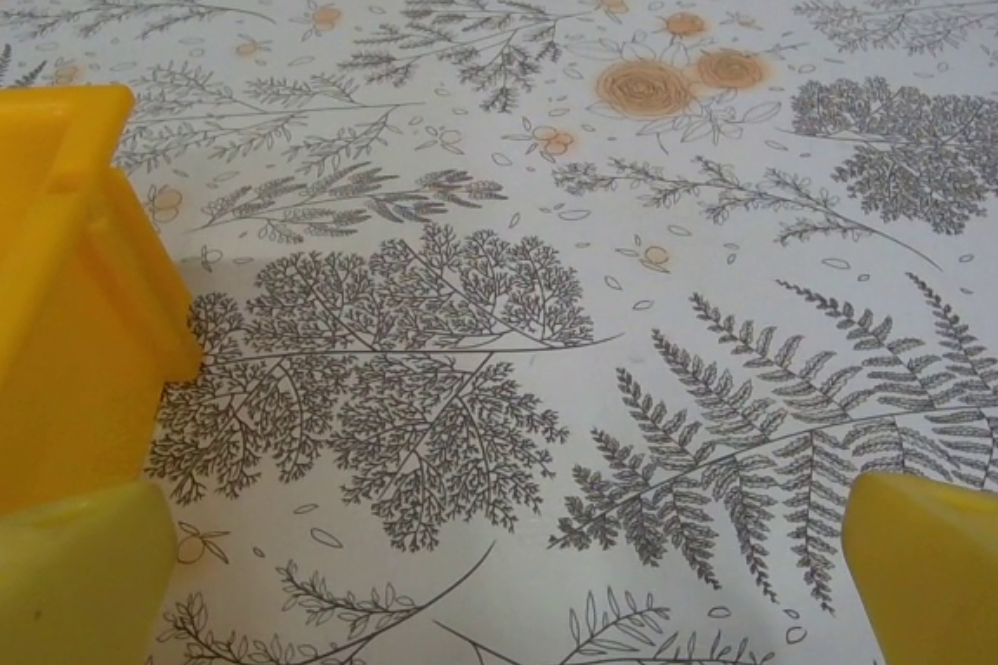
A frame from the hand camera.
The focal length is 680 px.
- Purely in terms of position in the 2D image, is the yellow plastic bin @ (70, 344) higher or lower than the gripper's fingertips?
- Higher.
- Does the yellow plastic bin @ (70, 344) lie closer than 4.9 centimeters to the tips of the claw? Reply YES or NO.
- NO.
